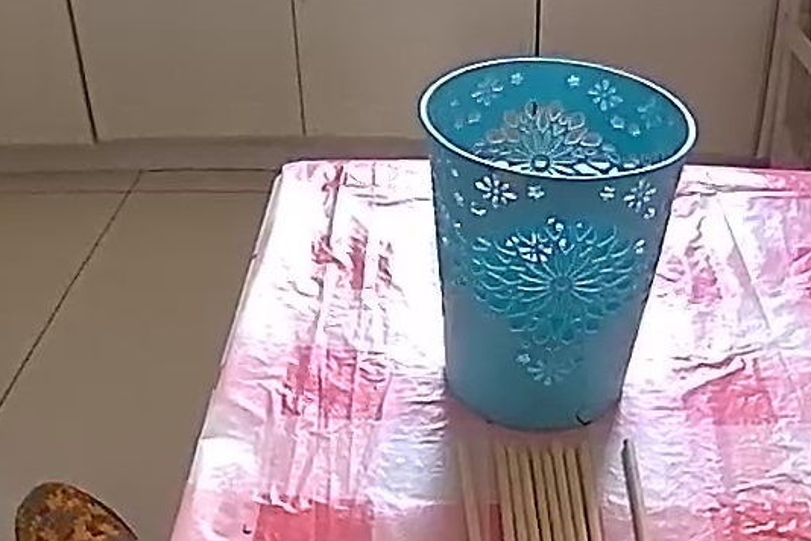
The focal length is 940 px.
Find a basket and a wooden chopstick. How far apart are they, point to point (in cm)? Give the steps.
Basket: pixel (535, 208), depth ≈ 38.5 cm
Wooden chopstick: pixel (476, 538), depth ≈ 42.3 cm
Offset in the image plane ≈ 14.8 cm
Depth offset = 42.3 - 38.5 = 3.8 cm
Straight-line distance = √(offset in the image plane² + depth offset²) = √(14.8² + 3.8²) = 15.3 cm
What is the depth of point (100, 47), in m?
1.462
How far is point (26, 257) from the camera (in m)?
1.453
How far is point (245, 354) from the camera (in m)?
0.534
